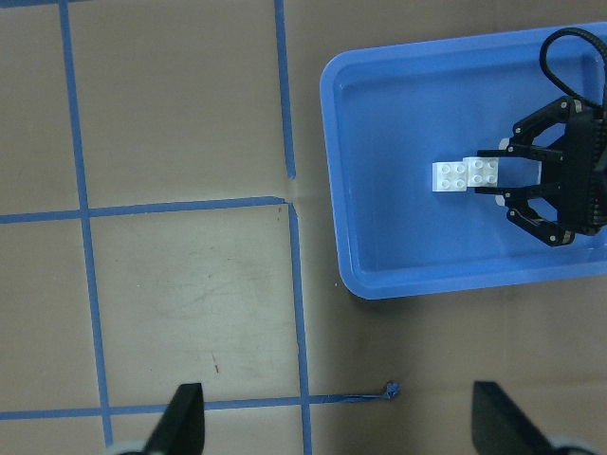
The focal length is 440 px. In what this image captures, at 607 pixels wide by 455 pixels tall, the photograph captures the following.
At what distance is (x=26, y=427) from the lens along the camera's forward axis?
0.532 meters

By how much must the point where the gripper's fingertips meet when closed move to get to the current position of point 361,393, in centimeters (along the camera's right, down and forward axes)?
(5.4, 13.8, 36.1)

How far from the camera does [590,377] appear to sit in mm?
516

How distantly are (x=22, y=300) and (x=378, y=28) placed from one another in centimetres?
51.8

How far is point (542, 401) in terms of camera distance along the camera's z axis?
0.519 m

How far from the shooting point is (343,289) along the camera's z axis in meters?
0.511

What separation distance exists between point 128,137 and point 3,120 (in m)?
0.146

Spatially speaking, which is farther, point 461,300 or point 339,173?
point 461,300

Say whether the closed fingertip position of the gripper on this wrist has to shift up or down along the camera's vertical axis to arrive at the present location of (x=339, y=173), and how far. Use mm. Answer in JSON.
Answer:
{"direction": "up", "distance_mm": 117}

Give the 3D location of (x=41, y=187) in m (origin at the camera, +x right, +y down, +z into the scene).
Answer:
(-0.305, -0.049, 0.507)

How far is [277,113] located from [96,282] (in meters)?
0.288

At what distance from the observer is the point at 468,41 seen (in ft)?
1.485

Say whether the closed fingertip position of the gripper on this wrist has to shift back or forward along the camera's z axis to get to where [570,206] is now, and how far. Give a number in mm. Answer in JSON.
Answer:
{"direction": "forward", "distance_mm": 215}

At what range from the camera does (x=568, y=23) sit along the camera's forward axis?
1.578 ft

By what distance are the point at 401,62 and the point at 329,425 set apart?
422 millimetres

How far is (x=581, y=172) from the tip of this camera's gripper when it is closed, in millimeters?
315

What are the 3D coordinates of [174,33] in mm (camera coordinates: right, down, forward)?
(-147, -218, 489)

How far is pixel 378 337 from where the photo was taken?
51.6 centimetres

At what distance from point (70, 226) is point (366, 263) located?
34.6 centimetres

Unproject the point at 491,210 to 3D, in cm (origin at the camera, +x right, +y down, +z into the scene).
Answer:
(21.1, -2.1, 50.0)

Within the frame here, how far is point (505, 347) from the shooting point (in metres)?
0.514

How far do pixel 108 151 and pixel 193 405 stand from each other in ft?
1.446

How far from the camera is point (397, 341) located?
516 mm

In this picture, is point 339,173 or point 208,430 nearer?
point 339,173
